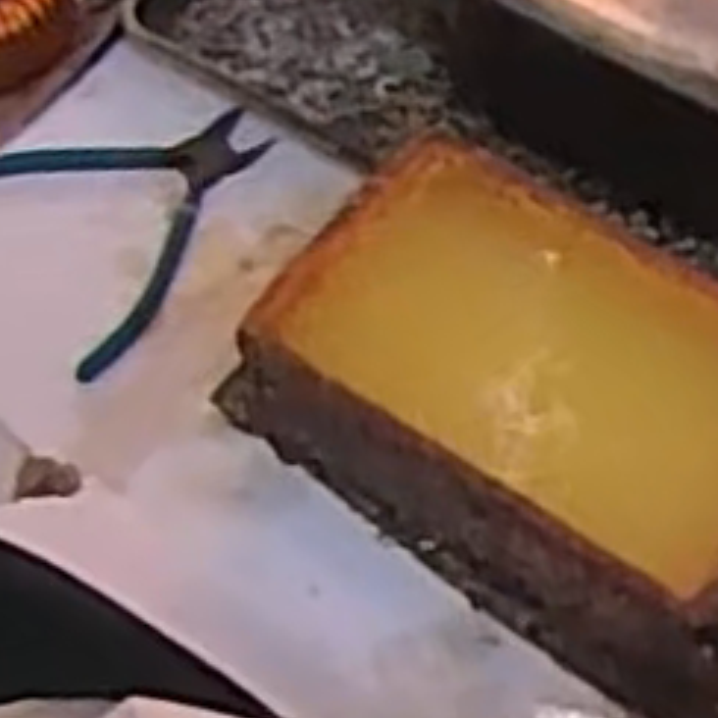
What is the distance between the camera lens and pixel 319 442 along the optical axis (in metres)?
0.72

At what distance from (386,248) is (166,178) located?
0.14 m

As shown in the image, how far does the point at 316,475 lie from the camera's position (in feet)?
2.41

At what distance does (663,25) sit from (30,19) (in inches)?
11.48

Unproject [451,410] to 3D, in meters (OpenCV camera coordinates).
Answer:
(0.034, 0.019, 0.713)

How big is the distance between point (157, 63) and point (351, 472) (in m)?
0.25

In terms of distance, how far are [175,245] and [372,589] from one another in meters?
0.18

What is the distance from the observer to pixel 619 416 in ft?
2.32

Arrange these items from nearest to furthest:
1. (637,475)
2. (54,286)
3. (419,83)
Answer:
(637,475), (54,286), (419,83)

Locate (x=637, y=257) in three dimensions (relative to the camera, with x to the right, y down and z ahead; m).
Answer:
(0.106, -0.039, 0.733)

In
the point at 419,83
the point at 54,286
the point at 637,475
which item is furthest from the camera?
the point at 419,83

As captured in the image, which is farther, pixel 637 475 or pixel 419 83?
pixel 419 83

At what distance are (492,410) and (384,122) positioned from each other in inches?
7.44

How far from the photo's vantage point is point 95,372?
75.6 cm

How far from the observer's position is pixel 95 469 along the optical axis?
0.74 metres

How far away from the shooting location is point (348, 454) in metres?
0.71

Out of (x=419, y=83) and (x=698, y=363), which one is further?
(x=419, y=83)

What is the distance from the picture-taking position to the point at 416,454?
0.69 metres

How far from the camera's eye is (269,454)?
0.75 m

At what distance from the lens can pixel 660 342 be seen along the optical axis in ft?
2.35

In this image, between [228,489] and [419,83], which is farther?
[419,83]

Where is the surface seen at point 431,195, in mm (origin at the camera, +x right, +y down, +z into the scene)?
(28, -65, 751)

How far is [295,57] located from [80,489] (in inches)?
9.96
